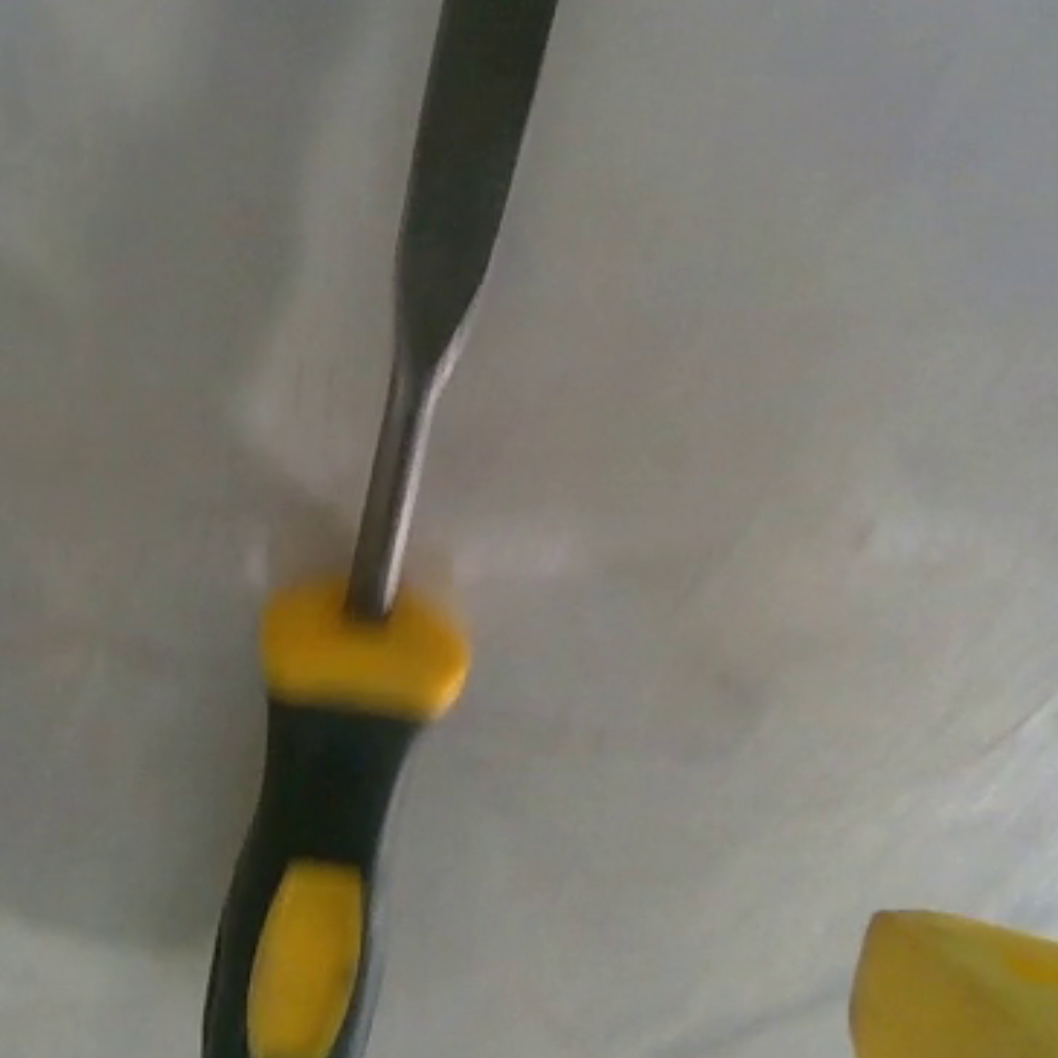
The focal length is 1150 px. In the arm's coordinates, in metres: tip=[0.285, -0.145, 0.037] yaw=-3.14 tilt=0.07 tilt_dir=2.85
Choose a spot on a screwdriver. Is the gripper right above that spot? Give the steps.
Screwdriver: at (338, 861)
Where the gripper would land: (394, 912)
Error right in the image ≈ -0.004 m
Error up in the image ≈ 0.005 m
Image right, in the arm's axes = (cos(yaw), sin(yaw)) = (cos(-3.14), sin(-3.14)) = (-1.000, -0.002)
Image up, in the arm's axes = (-sin(yaw), cos(yaw)) = (0.002, -1.000)
Move = error right · image right + error up · image up = -0.004 · (-1.000, -0.002) + 0.005 · (0.002, -1.000) = (0.004, -0.005) m
New position = tip + move = (0.285, -0.145) + (0.004, -0.005) = (0.289, -0.150) m
Length of the move = √(0.004² + (-0.005)²) = 0.006 m
Lined up (within 0.02 m)? 0.006 < 0.02, so yes
